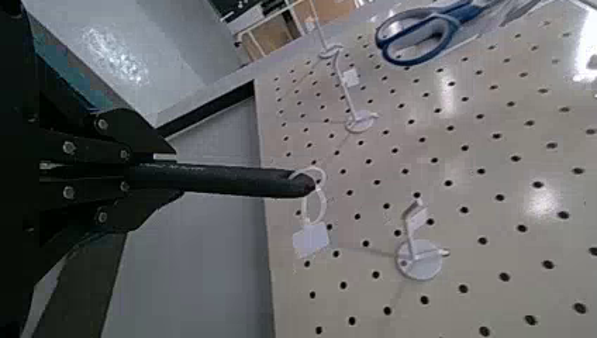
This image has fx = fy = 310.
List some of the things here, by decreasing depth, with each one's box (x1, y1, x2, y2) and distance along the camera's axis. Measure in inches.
white plastic hook stand: [308, 0, 379, 134]; 14.0 in
blue scissors: [376, 0, 501, 66]; 10.3 in
white plastic hook stand: [396, 199, 449, 280]; 9.6 in

